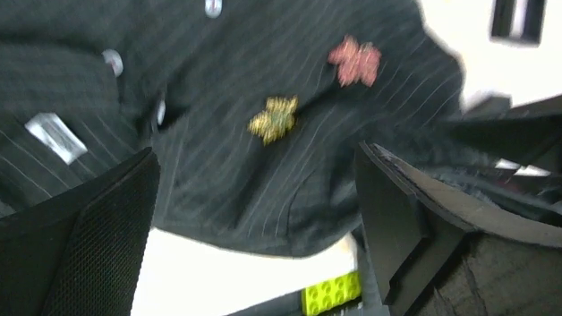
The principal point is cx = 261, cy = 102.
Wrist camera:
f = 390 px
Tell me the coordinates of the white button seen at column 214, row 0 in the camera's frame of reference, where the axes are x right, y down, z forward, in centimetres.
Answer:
(-3.2, -7.0, 26.3)
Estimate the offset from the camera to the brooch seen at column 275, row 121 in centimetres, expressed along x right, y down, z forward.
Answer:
(1.1, 1.4, 30.5)
